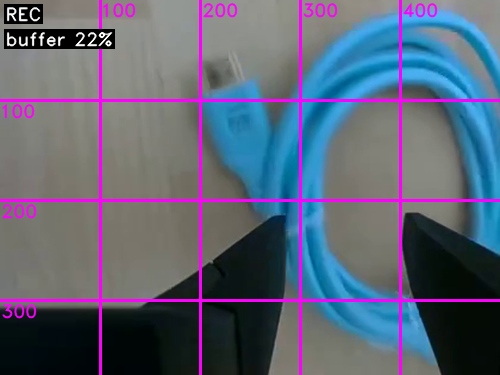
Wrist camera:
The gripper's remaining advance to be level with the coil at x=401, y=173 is 6 cm.
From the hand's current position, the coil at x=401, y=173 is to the right.
